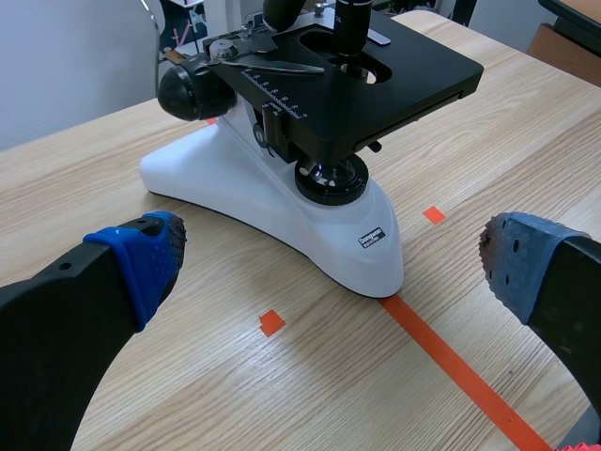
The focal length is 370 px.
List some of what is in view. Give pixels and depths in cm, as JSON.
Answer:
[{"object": "microscope", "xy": [310, 217], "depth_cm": 31.8}]

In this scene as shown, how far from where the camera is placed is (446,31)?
0.707 meters

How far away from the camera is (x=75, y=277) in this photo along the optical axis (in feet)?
0.240

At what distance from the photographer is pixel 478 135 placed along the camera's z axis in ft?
1.648

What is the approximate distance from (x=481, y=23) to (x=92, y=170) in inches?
70.54

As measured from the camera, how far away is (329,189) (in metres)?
0.310

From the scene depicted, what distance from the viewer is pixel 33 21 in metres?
1.042

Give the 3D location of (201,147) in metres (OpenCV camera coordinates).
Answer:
(-0.109, -0.090, 0.394)

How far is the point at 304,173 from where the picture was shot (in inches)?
12.66

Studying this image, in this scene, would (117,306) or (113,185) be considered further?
(113,185)

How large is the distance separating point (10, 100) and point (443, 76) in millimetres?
1321

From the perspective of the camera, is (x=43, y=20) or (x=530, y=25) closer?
(x=43, y=20)

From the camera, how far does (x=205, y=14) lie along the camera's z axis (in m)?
1.118

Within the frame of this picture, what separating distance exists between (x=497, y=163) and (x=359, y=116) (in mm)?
326

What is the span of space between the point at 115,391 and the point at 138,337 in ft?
0.145

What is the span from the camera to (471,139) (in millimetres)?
497

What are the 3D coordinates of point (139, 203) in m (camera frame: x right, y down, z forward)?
(-0.184, -0.032, 0.412)

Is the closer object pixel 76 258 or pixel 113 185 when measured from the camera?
pixel 76 258
